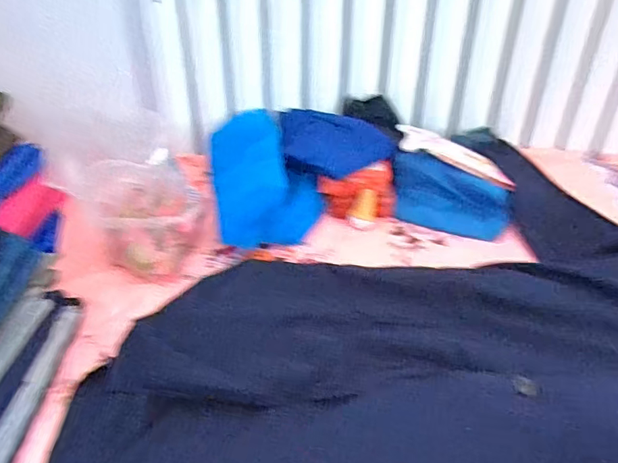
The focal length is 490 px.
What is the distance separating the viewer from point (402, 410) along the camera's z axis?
0.55m

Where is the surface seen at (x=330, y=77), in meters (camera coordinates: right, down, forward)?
(0.045, -0.331, 1.045)

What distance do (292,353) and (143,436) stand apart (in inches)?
7.52

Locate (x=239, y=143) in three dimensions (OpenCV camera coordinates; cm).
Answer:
(-14.8, -18.7, 102.1)

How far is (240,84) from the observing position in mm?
1046

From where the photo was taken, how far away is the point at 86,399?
542 mm

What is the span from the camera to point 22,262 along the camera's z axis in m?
0.60

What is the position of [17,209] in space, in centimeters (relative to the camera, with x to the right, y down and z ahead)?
(-50.3, -3.8, 80.6)

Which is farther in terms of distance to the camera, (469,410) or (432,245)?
(432,245)

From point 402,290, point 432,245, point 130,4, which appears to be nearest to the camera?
point 402,290

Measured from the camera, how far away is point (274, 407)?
537 millimetres

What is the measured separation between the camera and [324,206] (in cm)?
89.1

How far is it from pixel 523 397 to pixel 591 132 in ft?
2.63

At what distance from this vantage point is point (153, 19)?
0.96 metres

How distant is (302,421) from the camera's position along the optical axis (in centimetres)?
53.0

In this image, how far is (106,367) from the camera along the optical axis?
575 mm

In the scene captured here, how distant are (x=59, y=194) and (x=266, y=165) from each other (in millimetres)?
400

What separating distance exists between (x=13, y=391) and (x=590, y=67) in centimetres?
117.9

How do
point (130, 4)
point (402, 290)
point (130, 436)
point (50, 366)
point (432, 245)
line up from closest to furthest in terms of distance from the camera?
point (130, 436) < point (50, 366) < point (402, 290) < point (432, 245) < point (130, 4)

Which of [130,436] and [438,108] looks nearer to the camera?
[130,436]

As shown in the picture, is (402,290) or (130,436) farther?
(402,290)

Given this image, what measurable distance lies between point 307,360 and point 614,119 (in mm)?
939

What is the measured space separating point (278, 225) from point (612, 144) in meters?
0.81
